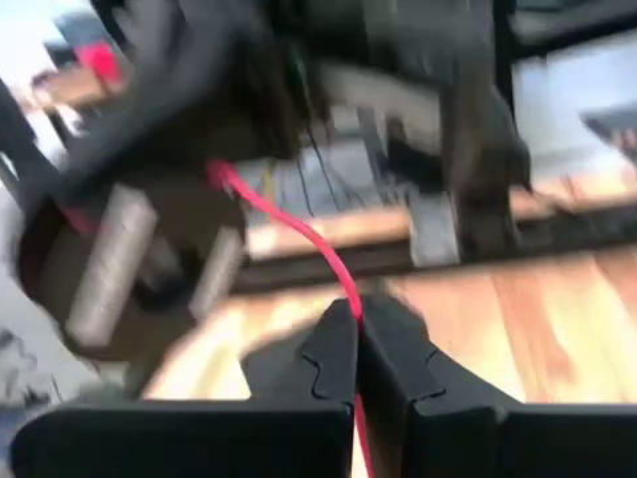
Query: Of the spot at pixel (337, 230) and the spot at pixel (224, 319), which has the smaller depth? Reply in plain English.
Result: The spot at pixel (224, 319) is the nearer one.
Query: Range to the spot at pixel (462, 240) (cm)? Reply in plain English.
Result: Maybe 46.2 cm.
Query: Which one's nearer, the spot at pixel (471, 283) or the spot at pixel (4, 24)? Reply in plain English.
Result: The spot at pixel (471, 283) is nearer.
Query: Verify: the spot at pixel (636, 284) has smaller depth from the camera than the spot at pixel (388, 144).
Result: no
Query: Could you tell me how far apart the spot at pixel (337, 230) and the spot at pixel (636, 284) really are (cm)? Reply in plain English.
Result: It comes to 35.2 cm.
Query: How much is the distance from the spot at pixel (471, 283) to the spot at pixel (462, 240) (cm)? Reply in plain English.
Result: About 4.8 cm, straight-line.
